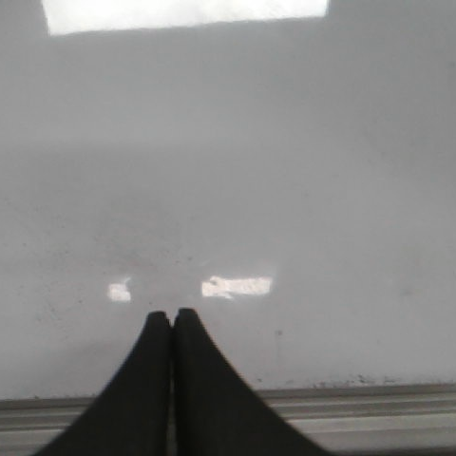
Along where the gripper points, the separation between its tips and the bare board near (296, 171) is 4.5 centimeters.
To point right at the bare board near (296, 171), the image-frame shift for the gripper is up.
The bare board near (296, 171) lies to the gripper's right.
